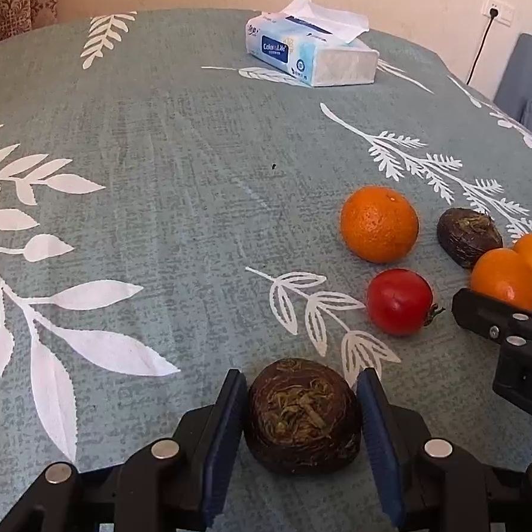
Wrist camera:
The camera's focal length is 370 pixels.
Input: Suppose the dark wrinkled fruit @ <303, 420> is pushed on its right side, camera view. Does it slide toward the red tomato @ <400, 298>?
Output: No.
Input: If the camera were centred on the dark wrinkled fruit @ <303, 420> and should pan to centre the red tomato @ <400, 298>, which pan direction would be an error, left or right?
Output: Left.
